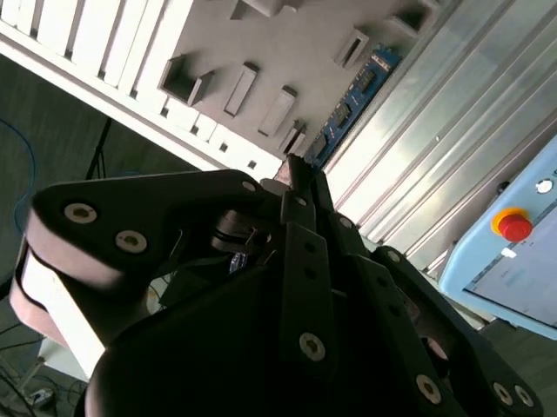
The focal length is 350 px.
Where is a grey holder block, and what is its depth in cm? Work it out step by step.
Location: (352, 48)
Edges: (341, 66), (362, 33)
Apparent span = √((362 - 341)² + (66 - 33)²) = 39 px
Physical span ≈ 3.5 cm
Depth = focal length · physical span / apparent span = 350 · 3.5 / 39 = 31.4 cm
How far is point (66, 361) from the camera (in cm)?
187.8
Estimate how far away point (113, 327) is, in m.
0.07
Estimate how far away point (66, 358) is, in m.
1.86
